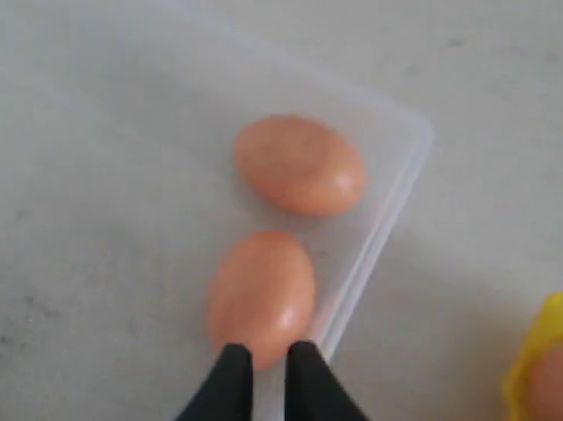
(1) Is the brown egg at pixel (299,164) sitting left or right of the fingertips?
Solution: Right
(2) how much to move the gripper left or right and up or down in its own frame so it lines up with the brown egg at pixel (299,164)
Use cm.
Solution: 1.3cm right; 2.0cm up
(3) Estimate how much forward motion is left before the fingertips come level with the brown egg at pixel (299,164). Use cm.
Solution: 11.5cm
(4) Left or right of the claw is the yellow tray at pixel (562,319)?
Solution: Right
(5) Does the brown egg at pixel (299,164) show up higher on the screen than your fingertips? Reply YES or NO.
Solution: YES
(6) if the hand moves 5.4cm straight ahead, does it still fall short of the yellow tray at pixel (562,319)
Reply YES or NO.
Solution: YES
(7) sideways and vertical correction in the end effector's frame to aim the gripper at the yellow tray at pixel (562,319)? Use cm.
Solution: 11.8cm right; 3.9cm down
